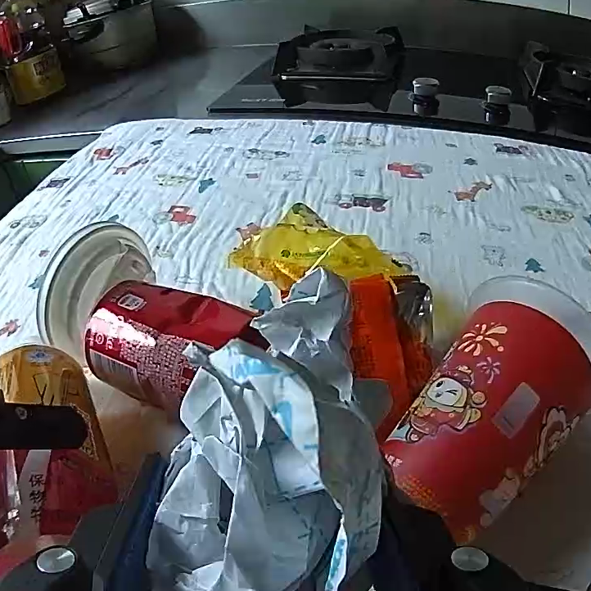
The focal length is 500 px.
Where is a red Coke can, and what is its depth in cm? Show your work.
Position in the image: (169, 340)
Edge pixels: (149, 404), (190, 292)
Size in the image = sqrt((190 - 149)^2 + (404 - 292)^2) = 119 px
True size ≈ 6.5 cm
Depth = focal length * true size / size in the image = 500 * 6.5 / 119 = 27.3 cm
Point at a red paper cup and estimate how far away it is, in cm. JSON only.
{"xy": [497, 413], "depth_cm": 18.6}
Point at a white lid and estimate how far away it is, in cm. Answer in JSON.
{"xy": [79, 290], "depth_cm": 27.2}
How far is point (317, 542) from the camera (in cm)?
8.2
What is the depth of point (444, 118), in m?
0.59
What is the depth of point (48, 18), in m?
0.89
